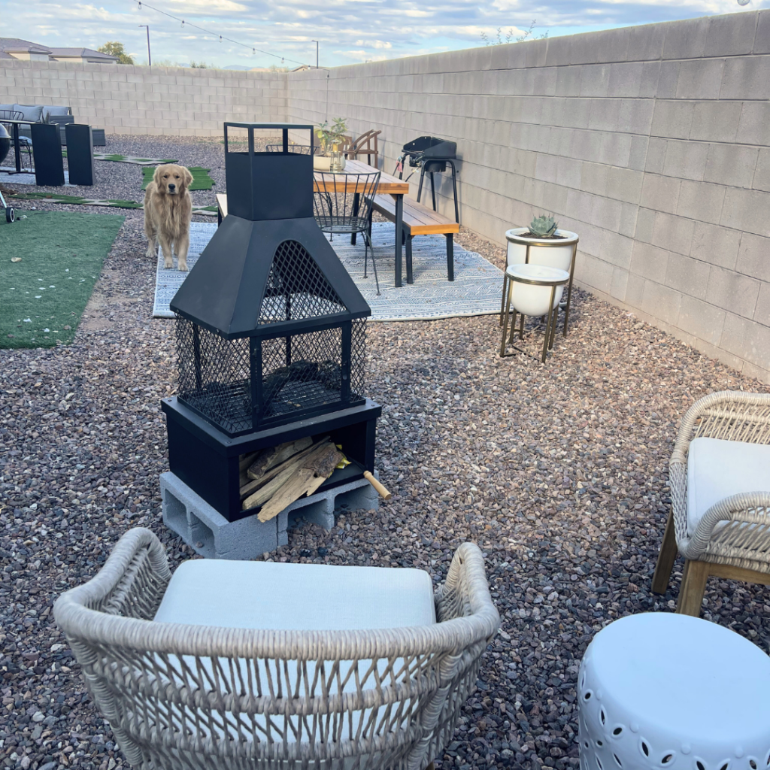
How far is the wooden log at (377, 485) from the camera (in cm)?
242.6
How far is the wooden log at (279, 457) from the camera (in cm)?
239.6
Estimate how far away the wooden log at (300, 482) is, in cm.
235.5
